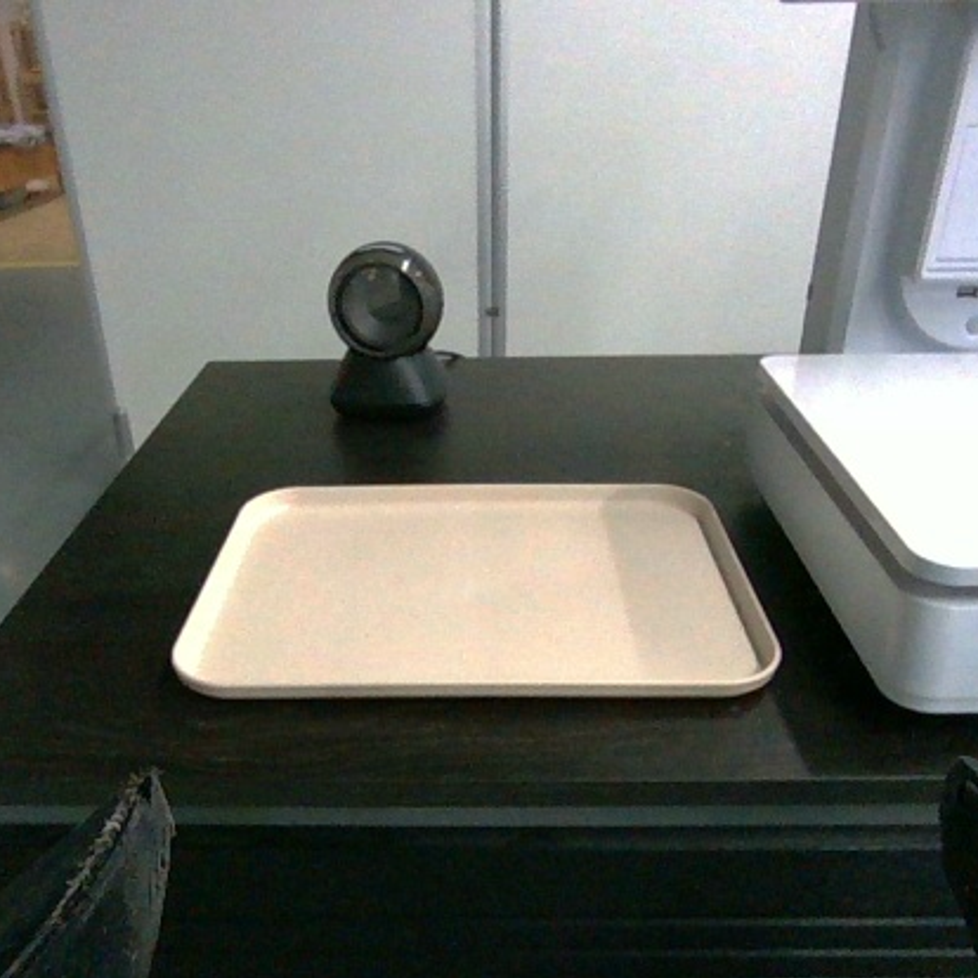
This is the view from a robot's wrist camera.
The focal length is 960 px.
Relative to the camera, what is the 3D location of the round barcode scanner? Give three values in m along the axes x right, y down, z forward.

-0.066, -0.235, 0.746

